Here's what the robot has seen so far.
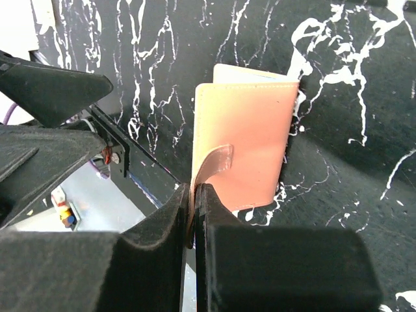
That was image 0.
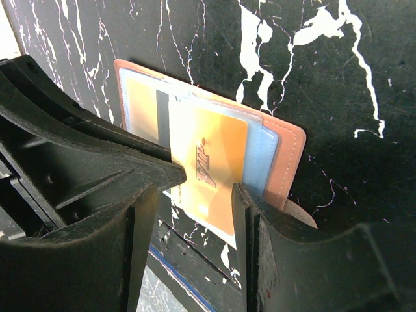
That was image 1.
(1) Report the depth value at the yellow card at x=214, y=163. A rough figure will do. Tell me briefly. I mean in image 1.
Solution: Looks like 155 mm.
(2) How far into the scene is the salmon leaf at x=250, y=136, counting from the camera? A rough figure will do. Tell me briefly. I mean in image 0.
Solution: I'd say 175 mm.
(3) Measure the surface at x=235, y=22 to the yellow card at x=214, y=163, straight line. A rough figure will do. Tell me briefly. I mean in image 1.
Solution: Roughly 76 mm.
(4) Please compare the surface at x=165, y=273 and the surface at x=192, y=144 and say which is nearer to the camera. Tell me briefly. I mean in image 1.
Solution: Closer: the surface at x=192, y=144
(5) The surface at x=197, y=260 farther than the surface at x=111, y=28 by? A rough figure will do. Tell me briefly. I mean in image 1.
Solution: Roughly 50 mm farther from the camera.
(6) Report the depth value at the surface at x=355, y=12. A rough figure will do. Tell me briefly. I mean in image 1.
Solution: The surface at x=355, y=12 sits about 86 mm away.
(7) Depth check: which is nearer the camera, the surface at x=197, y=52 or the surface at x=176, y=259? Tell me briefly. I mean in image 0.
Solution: It looks like the surface at x=176, y=259 is nearer.
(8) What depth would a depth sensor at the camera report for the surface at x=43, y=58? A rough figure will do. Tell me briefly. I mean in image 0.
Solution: I'd estimate 552 mm.
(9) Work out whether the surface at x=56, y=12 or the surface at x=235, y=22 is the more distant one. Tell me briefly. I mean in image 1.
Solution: The surface at x=56, y=12 is the more distant one.
